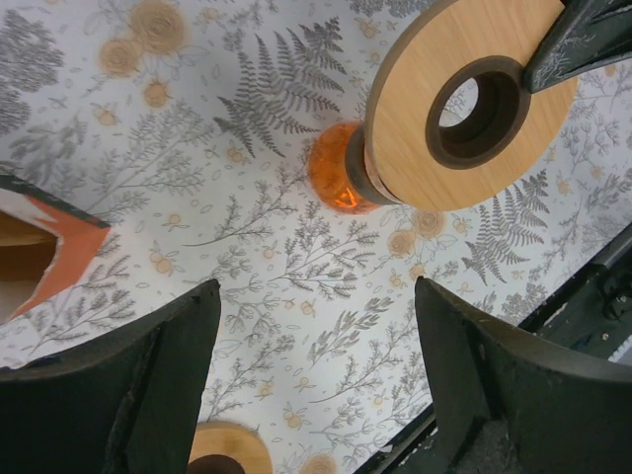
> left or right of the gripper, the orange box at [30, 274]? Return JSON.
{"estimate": "left"}
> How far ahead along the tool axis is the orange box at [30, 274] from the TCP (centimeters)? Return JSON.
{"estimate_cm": 5.9}
